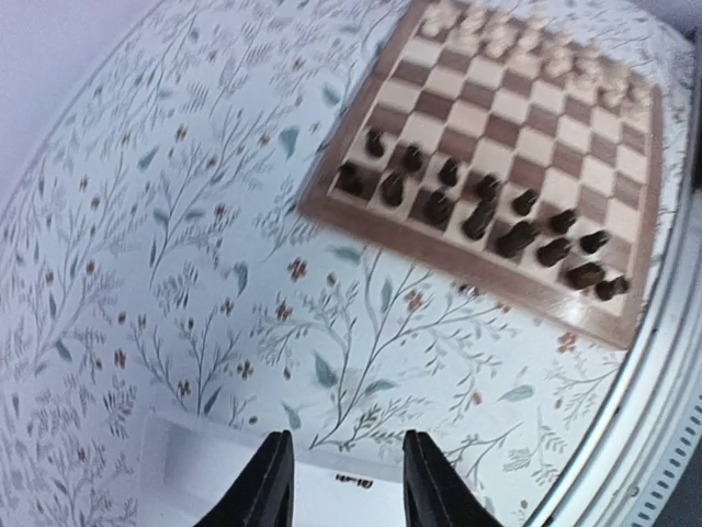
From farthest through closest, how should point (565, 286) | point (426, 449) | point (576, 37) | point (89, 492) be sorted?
point (576, 37) → point (89, 492) → point (565, 286) → point (426, 449)

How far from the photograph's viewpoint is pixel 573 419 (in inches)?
9.58

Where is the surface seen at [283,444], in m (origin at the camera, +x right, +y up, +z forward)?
(-0.016, -0.048, 0.087)

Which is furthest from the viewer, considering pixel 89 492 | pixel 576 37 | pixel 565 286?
pixel 576 37

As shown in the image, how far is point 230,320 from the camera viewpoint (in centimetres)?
29.9

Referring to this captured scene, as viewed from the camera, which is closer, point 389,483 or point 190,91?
point 389,483

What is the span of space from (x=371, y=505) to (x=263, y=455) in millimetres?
226

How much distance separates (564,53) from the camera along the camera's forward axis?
290mm

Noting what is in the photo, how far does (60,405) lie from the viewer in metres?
0.302

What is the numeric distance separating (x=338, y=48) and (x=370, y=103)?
10.6cm

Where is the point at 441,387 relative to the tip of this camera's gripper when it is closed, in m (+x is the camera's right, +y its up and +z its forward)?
(0.070, -0.045, 0.172)

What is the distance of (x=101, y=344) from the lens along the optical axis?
31.1cm

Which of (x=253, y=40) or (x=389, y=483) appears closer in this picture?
(x=389, y=483)

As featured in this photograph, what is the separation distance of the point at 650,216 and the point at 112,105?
1.944 feet

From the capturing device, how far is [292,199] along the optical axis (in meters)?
0.316

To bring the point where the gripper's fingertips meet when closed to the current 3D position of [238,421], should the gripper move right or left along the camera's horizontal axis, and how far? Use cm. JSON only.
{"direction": "left", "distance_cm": 9.0}

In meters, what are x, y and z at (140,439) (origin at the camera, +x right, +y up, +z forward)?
(-0.193, -0.169, 0.285)

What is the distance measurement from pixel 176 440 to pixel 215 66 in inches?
15.26

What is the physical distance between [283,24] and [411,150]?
250 millimetres

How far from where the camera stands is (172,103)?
364 mm

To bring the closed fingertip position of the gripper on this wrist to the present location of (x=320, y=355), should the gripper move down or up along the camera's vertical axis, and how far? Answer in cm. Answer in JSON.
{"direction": "down", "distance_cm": 2.3}

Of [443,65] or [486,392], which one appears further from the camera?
[443,65]

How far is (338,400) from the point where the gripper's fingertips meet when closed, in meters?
0.189

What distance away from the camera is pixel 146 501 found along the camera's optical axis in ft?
0.873

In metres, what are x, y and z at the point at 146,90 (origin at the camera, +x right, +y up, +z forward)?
(-0.243, 0.202, 0.377)

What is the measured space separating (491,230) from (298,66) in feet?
0.828

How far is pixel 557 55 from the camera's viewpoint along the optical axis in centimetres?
29.0
